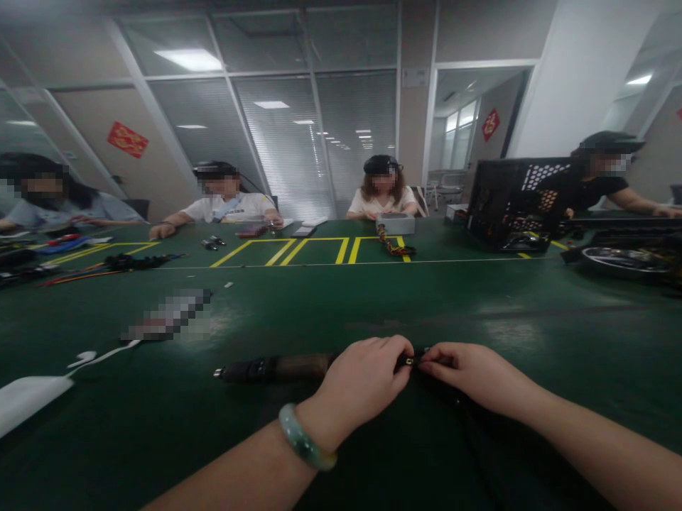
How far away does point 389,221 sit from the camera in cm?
87.1

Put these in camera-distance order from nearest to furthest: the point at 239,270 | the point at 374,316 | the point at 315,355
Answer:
the point at 315,355 → the point at 374,316 → the point at 239,270

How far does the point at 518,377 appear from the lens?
8.52 inches

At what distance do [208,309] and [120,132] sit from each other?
12.102 feet

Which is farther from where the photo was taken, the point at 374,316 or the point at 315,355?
the point at 374,316

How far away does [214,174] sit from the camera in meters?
1.253

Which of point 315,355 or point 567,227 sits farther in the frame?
point 567,227

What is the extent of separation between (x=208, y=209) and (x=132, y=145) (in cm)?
276.0

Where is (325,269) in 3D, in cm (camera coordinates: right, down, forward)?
(-4.0, 5.3, 65.8)

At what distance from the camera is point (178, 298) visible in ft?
1.762

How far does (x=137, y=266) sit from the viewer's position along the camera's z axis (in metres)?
0.787

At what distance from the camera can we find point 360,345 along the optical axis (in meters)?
0.295

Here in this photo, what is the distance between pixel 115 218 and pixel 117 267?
1.259m

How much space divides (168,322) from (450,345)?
0.524 m

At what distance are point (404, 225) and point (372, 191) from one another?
54.7 cm

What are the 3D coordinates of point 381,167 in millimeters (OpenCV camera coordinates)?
(224, -640, 1168)

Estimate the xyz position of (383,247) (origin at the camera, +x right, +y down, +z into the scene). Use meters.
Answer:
(0.158, -0.041, 0.772)

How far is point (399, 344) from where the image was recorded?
279 millimetres

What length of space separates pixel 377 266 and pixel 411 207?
0.806 metres

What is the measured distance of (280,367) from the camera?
309 mm

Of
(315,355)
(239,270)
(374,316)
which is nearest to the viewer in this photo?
(315,355)

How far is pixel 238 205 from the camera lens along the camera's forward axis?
4.611 ft
